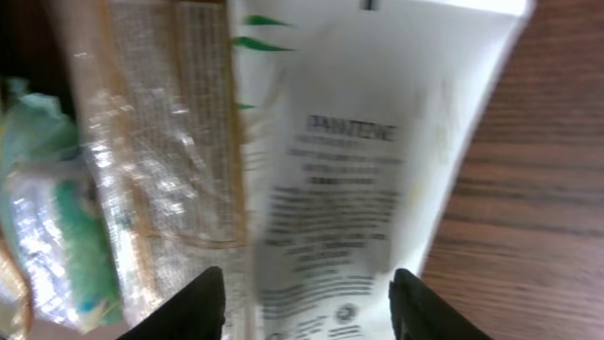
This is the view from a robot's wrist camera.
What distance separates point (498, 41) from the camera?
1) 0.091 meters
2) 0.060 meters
1
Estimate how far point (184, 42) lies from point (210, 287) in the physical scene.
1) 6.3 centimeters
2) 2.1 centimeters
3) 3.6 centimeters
1
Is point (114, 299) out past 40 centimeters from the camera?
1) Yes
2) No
2
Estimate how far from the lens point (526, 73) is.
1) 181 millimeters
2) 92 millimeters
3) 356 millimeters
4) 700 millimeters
2
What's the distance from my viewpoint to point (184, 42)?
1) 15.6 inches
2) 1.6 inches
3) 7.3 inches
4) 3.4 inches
4
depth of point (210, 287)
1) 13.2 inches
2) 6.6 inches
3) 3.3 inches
3
